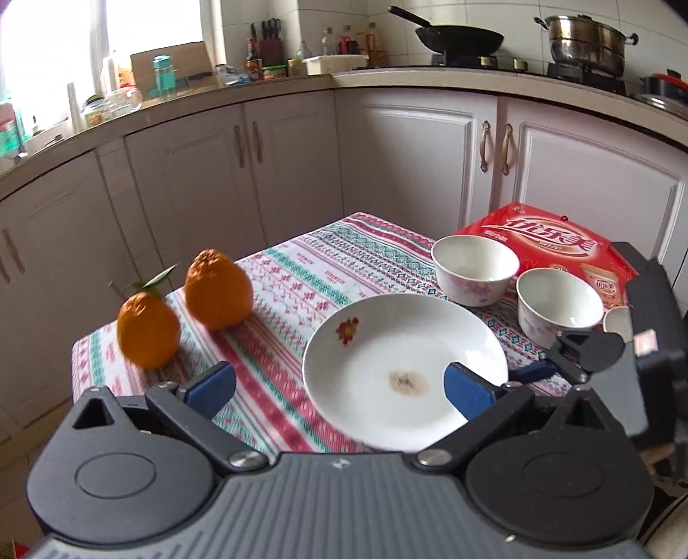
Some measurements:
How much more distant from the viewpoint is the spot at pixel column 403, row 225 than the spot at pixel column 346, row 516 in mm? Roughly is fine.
1062
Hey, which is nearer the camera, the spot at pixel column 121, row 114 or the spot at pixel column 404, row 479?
spot at pixel column 404, row 479
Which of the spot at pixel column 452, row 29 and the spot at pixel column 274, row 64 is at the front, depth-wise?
spot at pixel column 452, row 29
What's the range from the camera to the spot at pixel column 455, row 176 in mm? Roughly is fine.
849
